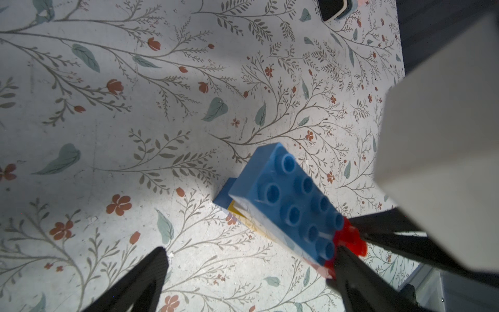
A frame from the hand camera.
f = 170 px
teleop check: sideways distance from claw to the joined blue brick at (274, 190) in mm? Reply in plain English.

It comes to 12 millimetres right.

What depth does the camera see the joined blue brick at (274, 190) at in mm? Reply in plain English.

Around 79 millimetres.

